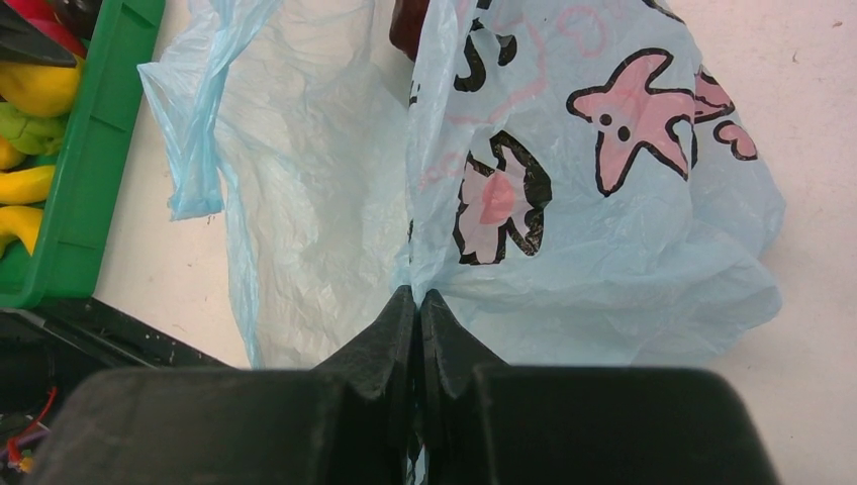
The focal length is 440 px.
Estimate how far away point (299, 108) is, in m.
0.303
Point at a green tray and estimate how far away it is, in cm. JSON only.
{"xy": [52, 275], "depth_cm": 39.0}
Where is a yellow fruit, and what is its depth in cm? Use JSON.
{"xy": [25, 184], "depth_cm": 45.8}
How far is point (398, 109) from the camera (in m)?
0.339
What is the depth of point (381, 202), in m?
0.326
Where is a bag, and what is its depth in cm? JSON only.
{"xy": [572, 171], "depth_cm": 15.7}
